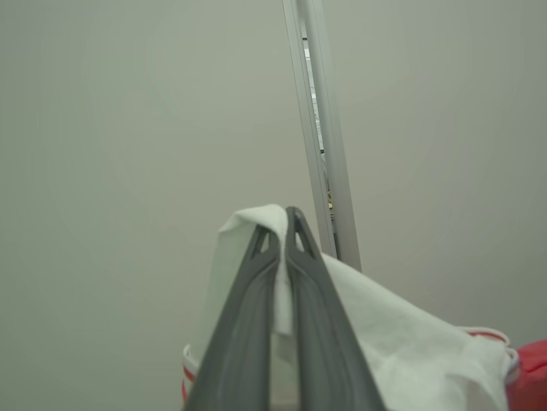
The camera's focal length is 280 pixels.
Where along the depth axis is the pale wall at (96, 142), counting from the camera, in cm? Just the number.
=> 41.0
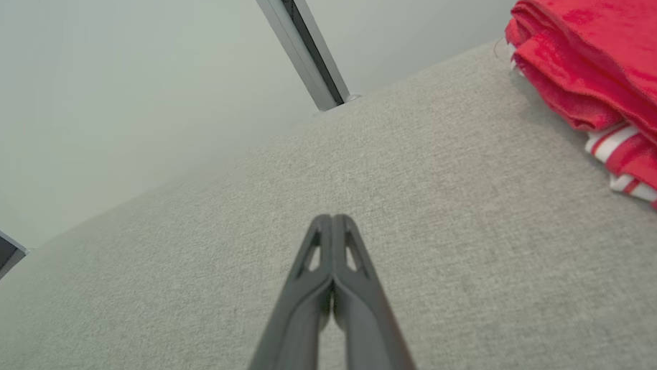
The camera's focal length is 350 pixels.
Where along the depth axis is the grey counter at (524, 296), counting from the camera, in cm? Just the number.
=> 14.3
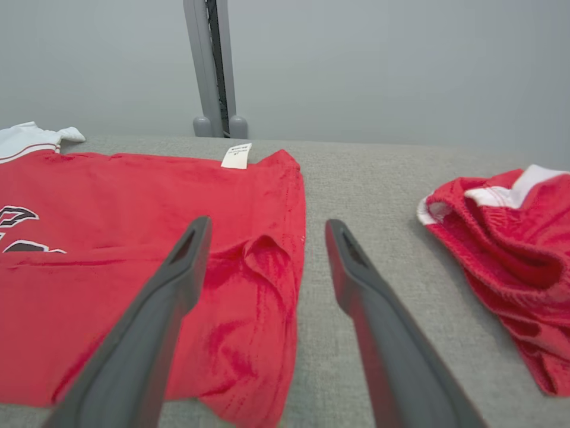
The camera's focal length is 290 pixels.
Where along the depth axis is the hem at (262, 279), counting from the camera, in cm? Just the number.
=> 17.6
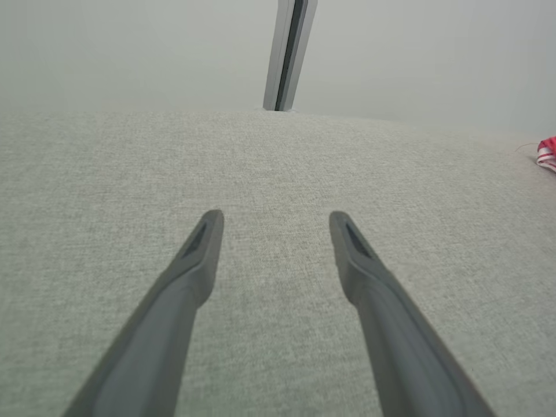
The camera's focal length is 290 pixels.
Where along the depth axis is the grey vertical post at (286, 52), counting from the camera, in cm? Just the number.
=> 56.5
